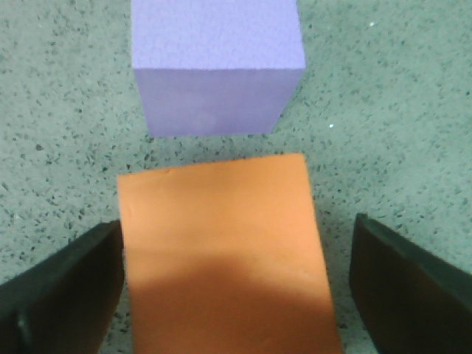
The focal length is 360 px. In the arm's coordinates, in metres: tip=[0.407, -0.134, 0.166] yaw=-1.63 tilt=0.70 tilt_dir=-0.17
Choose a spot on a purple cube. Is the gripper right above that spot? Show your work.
Purple cube: at (218, 64)
Going straight down, the gripper lands at: (235, 265)
Gap right in the picture ≈ -0.009 m
Gap up in the picture ≈ 0.062 m
Picture right, in the arm's axes = (cos(yaw), sin(yaw)) = (cos(-1.63), sin(-1.63)) = (-0.059, -0.998)
Picture up, in the arm's axes = (-sin(yaw), cos(yaw)) = (0.998, -0.059)
Move = gap right * picture right + gap up * picture up = -0.009 * (-0.059, -0.998) + 0.062 * (0.998, -0.059) = (0.062, 0.005) m
New position = tip + move = (0.407, -0.134) + (0.062, 0.005) = (0.469, -0.129) m
Length of the move = sqrt(0.062^2 + 0.005^2) = 0.062 m
Lined up (within 0.02 m)? 0.062 >= 0.02, so no
